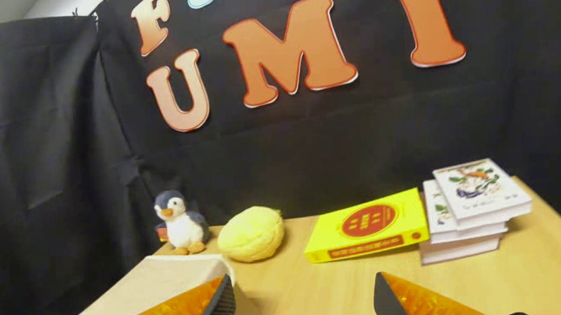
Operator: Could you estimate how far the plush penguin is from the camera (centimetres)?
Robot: 73.8 cm
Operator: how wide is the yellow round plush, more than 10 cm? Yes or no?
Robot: yes
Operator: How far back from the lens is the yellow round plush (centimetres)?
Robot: 60.2 cm
